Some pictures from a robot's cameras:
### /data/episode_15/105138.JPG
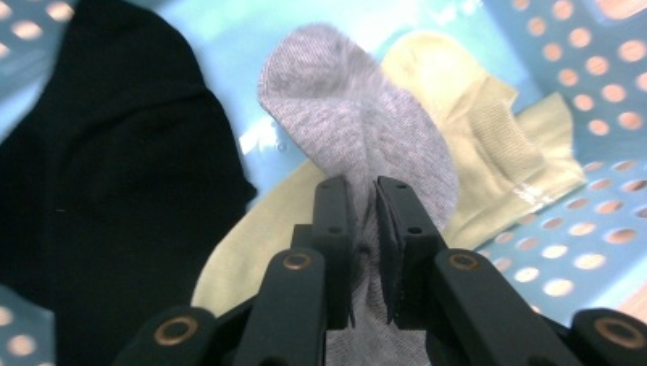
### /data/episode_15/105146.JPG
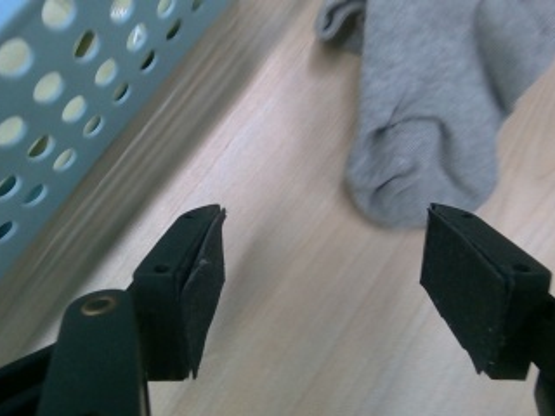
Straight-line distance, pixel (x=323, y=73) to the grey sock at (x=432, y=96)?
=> About 4.9cm.
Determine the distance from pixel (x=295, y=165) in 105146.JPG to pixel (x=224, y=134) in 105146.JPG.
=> About 3.2cm.
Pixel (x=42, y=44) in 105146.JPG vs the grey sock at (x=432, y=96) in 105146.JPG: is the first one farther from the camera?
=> No.
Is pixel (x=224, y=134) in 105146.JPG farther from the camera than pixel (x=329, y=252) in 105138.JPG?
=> Yes.
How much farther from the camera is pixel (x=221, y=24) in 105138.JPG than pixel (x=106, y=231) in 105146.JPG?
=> 2.5cm.
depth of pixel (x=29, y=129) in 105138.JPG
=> About 15.4cm.
